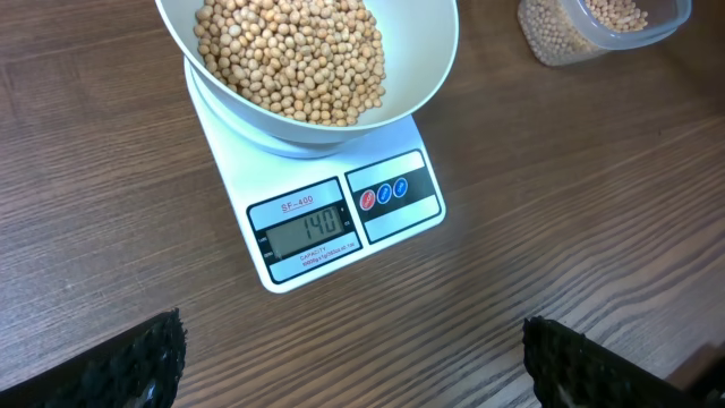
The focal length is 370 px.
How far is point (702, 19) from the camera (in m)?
0.505
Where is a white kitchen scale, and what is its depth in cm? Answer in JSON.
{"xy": [333, 200], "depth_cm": 26.3}
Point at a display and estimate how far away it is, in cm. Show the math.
Location: (308, 230)
Endpoints: (270, 245), (339, 218)
Span in the image = √((339 − 270)² + (245 − 218)²) = 74 px
Real span ≈ 5.1 cm
Depth = focal length × real span ÷ span in the image = 370 × 5.1 ÷ 74 = 25.5 cm
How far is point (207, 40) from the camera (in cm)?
22.1
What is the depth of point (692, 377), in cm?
36.5
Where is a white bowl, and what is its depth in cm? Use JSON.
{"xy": [416, 22], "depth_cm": 25.1}
